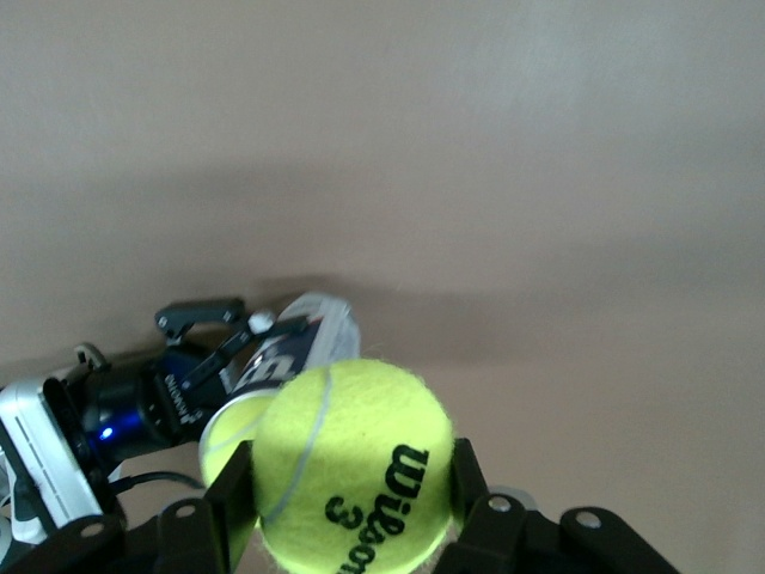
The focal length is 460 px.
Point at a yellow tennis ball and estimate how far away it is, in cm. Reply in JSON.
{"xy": [354, 441], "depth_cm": 12.3}
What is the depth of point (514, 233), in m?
0.41
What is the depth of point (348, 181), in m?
0.40
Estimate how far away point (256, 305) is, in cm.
43.5
